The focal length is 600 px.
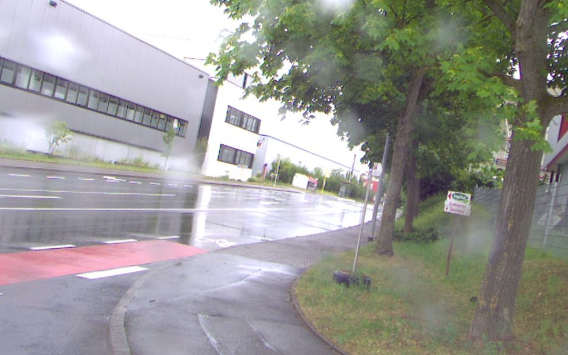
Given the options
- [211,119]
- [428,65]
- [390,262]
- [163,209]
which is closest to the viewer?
[428,65]

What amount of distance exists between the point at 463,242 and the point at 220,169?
1723 inches

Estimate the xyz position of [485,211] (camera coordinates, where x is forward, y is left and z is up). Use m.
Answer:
(23.67, -8.18, -1.34)

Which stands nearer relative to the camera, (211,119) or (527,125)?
(527,125)

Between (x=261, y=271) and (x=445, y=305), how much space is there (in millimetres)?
3253

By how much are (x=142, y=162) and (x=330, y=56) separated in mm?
39195

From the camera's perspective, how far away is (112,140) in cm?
4386

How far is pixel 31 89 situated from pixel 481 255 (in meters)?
31.3

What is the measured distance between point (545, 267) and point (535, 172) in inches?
174

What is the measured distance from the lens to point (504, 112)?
520 centimetres

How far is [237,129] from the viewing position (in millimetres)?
61318

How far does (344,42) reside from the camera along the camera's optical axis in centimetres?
581

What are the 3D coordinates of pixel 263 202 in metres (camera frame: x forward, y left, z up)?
(35.66, 1.18, -1.43)

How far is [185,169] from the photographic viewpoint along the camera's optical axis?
159 feet

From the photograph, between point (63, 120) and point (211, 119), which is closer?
point (63, 120)

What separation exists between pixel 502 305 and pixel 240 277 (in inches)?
168

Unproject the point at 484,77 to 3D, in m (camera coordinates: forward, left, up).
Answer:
(5.32, -1.82, 0.87)

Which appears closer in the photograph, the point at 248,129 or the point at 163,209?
the point at 163,209

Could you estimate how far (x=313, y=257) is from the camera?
13.9 metres

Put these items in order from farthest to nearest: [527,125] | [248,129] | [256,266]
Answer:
[248,129] → [256,266] → [527,125]

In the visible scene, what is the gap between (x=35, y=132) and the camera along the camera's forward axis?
1484 inches

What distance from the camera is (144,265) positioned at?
972cm

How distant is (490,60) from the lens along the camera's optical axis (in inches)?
228
